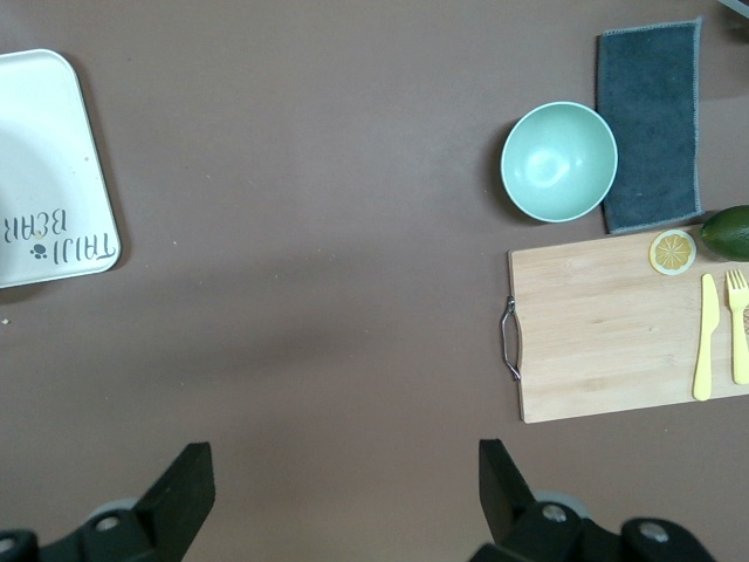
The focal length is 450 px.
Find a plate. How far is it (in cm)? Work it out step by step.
Pixel: (59, 231)
Opposite edges: (60, 55), (60, 278)
Size in pixels = 278 − 55 = 223 px
True size ≈ 27.0 cm
Depth = focal length × true size ÷ size in pixels = 450 × 27.0 ÷ 223 = 54.5 cm
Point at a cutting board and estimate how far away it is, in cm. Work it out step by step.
Pixel: (610, 327)
Opposite edges: (625, 235), (641, 408)
Size in pixels = √((641 − 625)² + (408 − 235)²) = 174 px
True size ≈ 23.7 cm
Depth = focal length × true size ÷ size in pixels = 450 × 23.7 ÷ 174 = 61.3 cm
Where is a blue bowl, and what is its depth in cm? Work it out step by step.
Pixel: (559, 157)
Opposite edges: (559, 102), (559, 221)
Size in pixels = 221 − 102 = 119 px
True size ≈ 13.5 cm
Depth = focal length × true size ÷ size in pixels = 450 × 13.5 ÷ 119 = 51.1 cm
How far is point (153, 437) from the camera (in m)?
0.619
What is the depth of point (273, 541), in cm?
64.9
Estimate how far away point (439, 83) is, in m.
0.547
